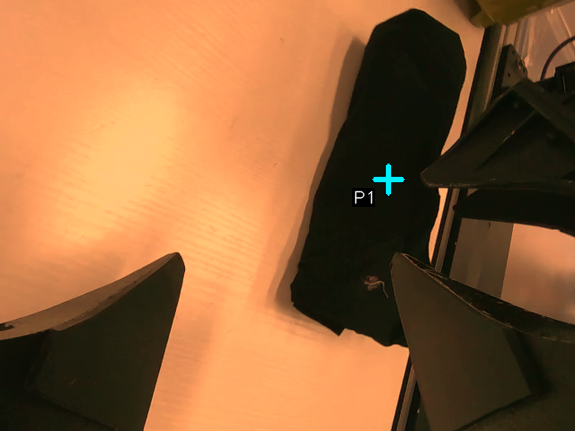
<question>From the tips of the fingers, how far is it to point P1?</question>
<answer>about 161 millimeters</answer>
